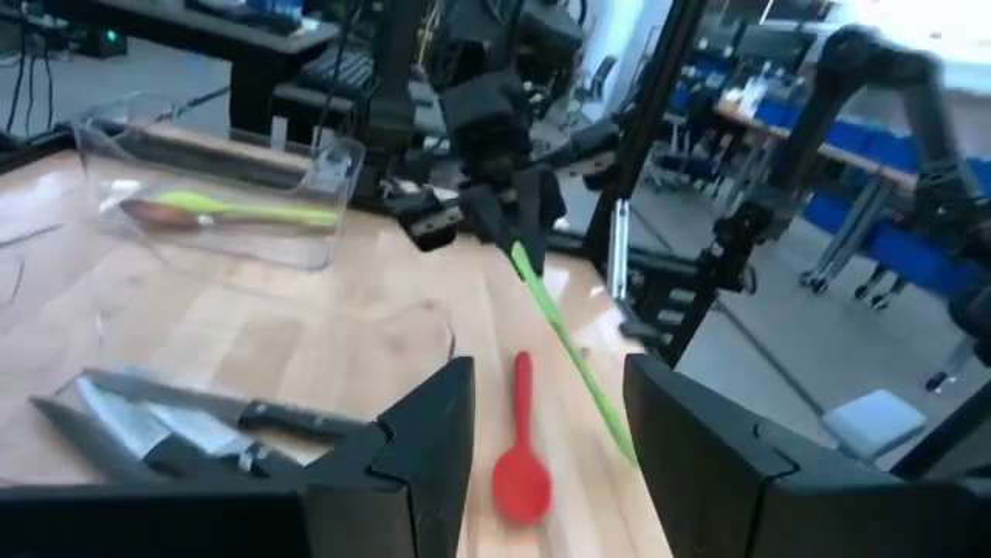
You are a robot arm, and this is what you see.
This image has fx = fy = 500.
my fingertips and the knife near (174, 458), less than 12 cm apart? Nope
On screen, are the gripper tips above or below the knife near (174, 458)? Above
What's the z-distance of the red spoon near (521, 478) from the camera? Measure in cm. About 33.7 cm
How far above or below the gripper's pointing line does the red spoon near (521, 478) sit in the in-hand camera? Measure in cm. Down: 18.2 cm
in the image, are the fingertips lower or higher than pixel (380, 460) Higher
